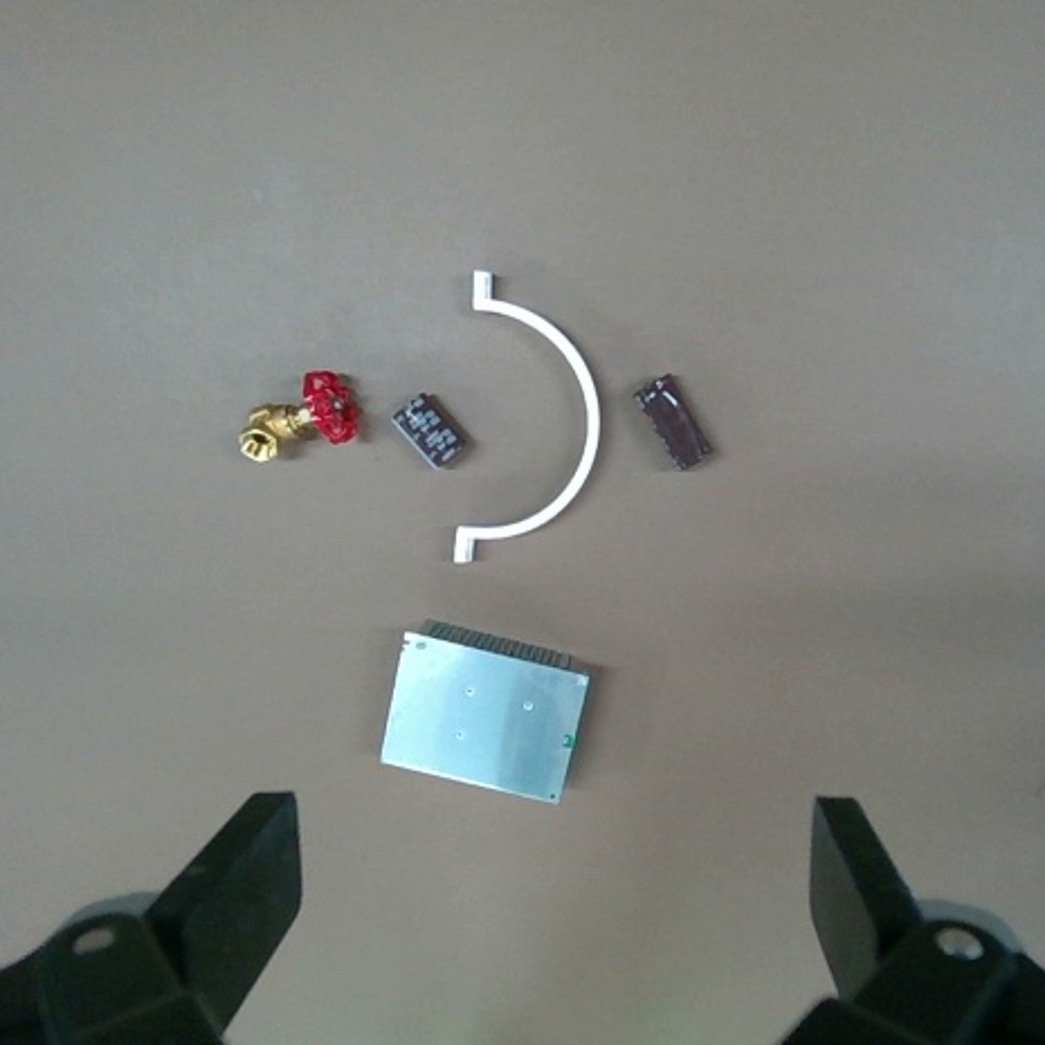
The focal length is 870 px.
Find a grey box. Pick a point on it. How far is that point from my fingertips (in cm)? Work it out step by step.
Where the fingertips would meet: pixel (554, 844), depth ~ 16.4 cm
Grey box: pixel (484, 713), depth ~ 60.4 cm
Ahead = object depth - fingertip depth = 60.4 - 16.4 = 44.0 cm
Right of the fingertips ~ -7.6 cm
Down from the fingertips ~ 7.5 cm
Straight-line distance = sqrt(ahead**2 + right**2 + down**2) = sqrt(44.0**2 + (-7.6)**2 + 7.5**2) = 45.3 cm
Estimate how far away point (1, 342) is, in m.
0.61
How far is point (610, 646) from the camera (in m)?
0.63
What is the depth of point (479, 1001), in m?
0.68
